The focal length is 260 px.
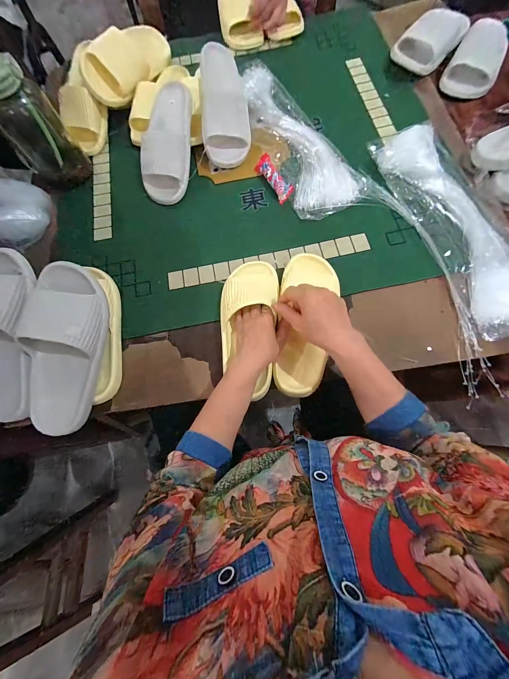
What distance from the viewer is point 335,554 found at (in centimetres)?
17.9

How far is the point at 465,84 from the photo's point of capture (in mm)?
588

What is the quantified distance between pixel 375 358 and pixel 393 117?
62.5cm

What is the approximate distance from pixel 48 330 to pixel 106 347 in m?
0.088

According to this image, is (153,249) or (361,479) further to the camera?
(153,249)

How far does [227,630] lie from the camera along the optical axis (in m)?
0.159

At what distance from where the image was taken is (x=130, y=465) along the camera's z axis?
3.017 ft

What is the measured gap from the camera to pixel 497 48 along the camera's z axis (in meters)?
0.615

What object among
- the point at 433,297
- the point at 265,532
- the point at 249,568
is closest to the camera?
the point at 249,568

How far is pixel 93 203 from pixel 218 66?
414 millimetres

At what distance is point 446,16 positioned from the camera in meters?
0.582

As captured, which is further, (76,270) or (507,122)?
(507,122)

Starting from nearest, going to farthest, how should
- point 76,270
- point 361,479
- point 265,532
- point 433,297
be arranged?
point 265,532, point 361,479, point 76,270, point 433,297

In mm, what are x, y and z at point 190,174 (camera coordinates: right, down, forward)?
(-145, -374, 583)

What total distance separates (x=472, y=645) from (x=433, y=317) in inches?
16.94

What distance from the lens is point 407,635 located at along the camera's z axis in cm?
12.9

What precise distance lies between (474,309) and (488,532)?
1.199 ft

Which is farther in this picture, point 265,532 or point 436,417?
point 436,417

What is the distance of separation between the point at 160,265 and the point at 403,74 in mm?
763

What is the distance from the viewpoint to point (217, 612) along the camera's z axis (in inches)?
6.72

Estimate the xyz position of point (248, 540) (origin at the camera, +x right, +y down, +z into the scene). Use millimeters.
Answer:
(-5, 167, 213)

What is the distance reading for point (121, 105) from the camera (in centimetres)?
60.8

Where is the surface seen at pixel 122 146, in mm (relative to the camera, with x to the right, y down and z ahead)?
(-323, -472, 627)
